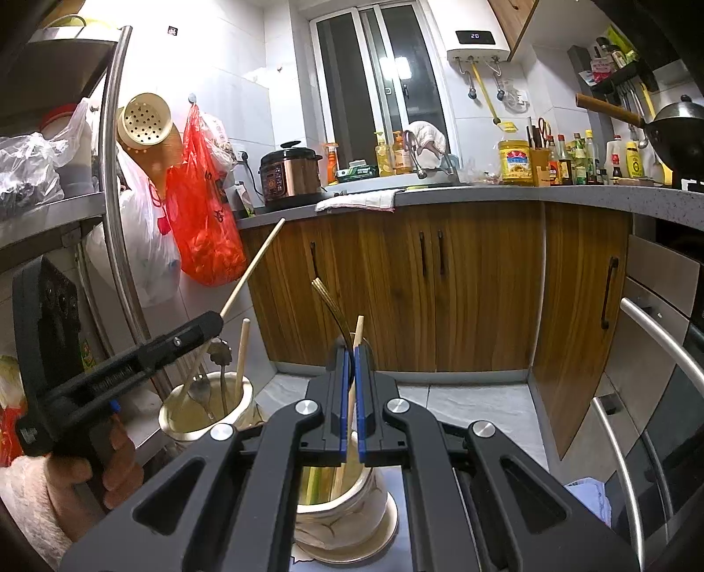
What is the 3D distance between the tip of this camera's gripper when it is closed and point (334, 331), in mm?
994

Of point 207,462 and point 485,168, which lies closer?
point 207,462

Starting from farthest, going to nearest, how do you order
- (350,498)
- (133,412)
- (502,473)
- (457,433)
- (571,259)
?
(571,259), (133,412), (350,498), (457,433), (502,473)

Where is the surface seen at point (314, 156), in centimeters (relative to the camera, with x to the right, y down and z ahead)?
(-15.3, -58.9, 110.3)

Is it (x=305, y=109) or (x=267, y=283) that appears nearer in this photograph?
(x=267, y=283)

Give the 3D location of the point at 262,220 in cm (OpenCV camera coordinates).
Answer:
(-34.5, -27.3, 102.4)

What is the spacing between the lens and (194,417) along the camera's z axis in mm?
182

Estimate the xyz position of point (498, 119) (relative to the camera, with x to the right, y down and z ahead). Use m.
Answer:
(0.772, -0.873, 1.039)

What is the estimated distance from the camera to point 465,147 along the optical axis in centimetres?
116.1

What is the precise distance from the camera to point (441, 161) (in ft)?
3.717

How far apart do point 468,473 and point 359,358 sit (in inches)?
2.48

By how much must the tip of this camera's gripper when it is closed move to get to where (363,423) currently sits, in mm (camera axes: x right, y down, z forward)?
(3, 4, -54)

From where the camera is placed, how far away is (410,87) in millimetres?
1283

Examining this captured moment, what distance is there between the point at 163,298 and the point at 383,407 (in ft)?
2.636

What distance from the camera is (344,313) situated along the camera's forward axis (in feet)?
3.492

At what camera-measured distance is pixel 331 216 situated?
0.947 metres

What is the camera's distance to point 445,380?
1034mm

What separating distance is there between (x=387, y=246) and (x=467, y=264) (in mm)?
281

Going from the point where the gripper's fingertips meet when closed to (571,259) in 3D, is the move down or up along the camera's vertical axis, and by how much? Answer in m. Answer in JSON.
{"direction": "up", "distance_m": 0.115}

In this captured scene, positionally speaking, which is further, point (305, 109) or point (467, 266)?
point (305, 109)

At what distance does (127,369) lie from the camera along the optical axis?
10.2 centimetres

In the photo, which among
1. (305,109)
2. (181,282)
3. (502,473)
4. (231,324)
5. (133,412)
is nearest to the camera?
(502,473)

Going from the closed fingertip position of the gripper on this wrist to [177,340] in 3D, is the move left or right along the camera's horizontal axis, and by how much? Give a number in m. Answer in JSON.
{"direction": "left", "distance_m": 0.108}

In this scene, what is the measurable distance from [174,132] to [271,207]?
548mm

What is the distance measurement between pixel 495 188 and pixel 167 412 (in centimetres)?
92.0

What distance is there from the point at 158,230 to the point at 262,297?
64.1cm

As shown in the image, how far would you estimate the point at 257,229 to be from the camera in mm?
1063
